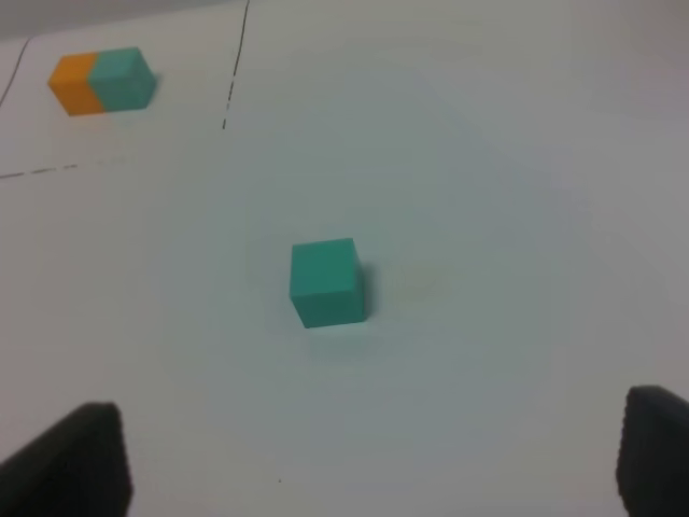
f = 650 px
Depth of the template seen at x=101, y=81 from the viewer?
0.606m.
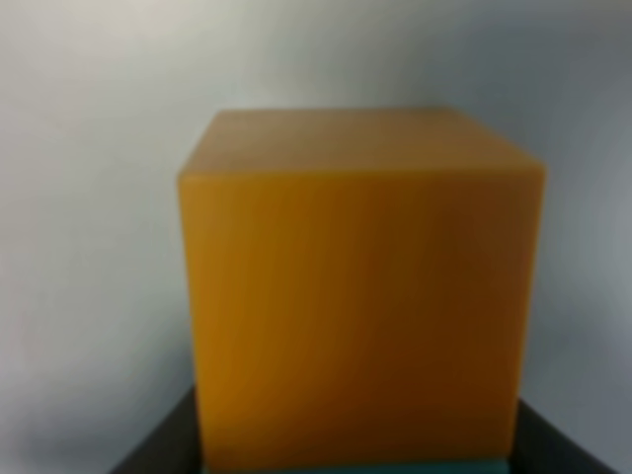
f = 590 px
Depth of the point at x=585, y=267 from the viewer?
0.132m.
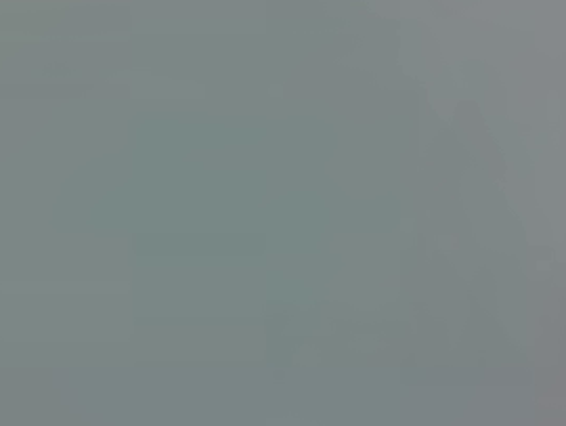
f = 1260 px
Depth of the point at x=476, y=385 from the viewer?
0.356m.
